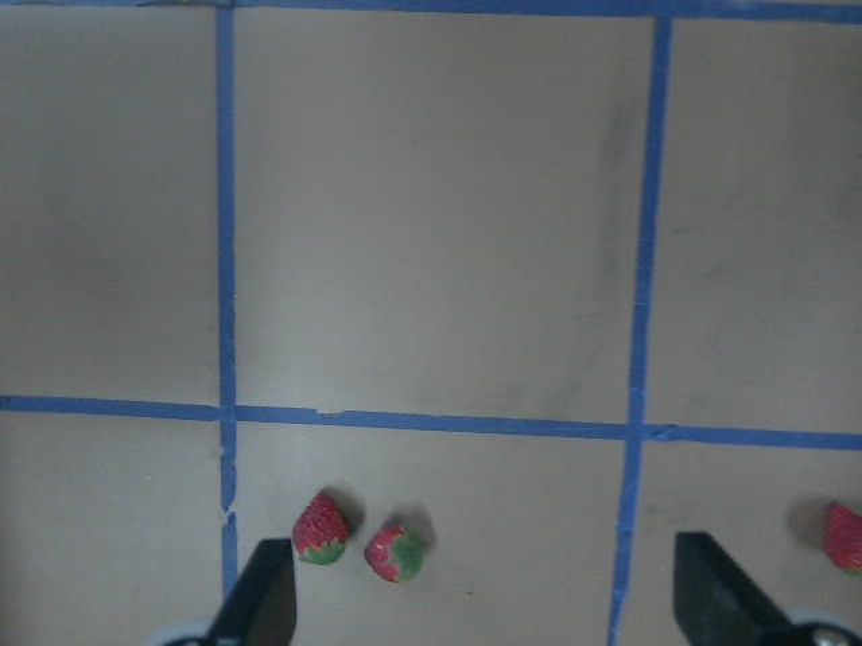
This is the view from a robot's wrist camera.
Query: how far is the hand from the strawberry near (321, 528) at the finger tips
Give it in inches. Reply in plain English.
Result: Looks like 8.8 inches.
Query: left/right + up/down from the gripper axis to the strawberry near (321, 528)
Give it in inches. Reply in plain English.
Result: Move 3.1 inches to the left and 3.2 inches down.
